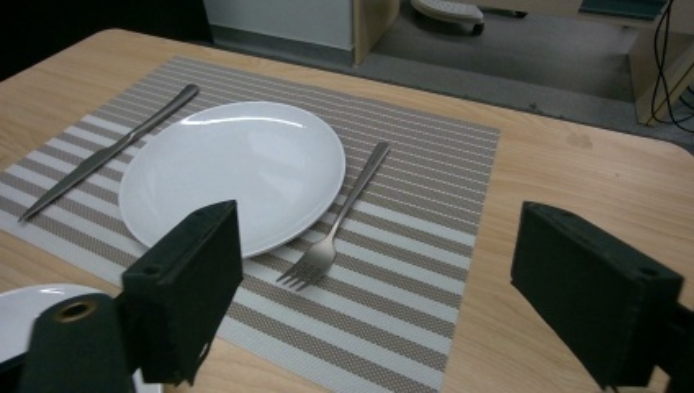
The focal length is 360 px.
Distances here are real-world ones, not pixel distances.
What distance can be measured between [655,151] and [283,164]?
36.9cm

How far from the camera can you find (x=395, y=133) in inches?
14.94

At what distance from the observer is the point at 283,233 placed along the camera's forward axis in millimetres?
278

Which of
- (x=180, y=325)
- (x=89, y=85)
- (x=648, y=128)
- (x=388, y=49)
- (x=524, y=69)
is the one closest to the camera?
(x=180, y=325)

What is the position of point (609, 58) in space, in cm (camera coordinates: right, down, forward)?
(119.1, -62.3, 159.0)

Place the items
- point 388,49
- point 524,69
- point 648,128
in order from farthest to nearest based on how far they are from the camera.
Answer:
1. point 388,49
2. point 524,69
3. point 648,128

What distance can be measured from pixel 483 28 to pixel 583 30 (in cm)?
50.0

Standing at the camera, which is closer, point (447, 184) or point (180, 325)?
point (180, 325)

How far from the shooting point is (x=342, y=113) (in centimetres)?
40.4

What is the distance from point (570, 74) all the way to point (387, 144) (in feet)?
5.07

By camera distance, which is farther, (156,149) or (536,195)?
(156,149)

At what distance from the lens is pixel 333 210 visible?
0.31 metres

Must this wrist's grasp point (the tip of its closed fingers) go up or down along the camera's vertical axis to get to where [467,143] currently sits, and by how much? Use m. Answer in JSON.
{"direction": "up", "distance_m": 0.061}

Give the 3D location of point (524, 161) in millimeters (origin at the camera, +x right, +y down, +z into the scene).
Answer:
(175, -34, 347)

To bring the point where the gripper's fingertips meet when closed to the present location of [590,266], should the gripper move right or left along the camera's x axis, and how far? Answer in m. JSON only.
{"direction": "right", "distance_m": 0.041}

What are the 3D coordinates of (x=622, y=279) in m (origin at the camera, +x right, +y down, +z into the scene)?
(0.051, 0.015, 0.065)

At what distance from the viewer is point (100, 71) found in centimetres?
48.2

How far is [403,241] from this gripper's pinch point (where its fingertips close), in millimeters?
183

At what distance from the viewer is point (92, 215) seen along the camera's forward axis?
314 millimetres

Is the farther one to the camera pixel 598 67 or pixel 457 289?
pixel 598 67

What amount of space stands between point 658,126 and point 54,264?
170.9 centimetres

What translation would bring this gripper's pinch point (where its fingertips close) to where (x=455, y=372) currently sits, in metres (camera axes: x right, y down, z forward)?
(0.061, 0.105, 0.111)

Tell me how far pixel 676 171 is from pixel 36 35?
149.3 centimetres

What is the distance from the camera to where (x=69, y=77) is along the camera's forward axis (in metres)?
0.47

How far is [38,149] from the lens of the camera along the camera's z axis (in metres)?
0.38

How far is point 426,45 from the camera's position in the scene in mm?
1700

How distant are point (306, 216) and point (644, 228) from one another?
0.28 metres
